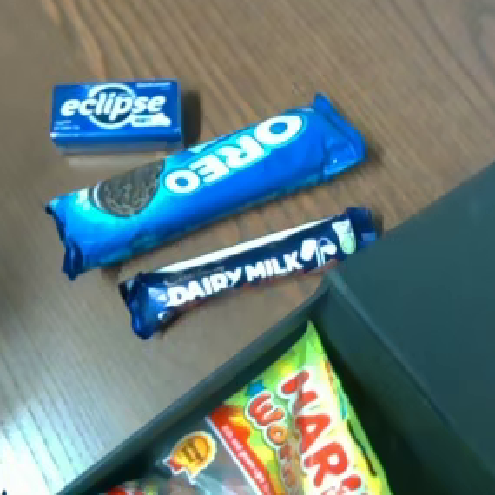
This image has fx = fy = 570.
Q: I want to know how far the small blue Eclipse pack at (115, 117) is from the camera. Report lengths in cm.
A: Estimated at 33.5 cm.
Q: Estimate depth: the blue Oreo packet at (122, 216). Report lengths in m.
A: 0.297 m or so.
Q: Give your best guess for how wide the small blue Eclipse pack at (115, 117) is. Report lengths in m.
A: Best guess: 0.041 m.
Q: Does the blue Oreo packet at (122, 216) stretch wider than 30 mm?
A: Yes.
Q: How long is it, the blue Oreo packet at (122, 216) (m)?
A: 0.176 m.
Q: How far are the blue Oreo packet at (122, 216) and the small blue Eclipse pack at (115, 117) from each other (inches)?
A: Roughly 3.0 in in a straight line.
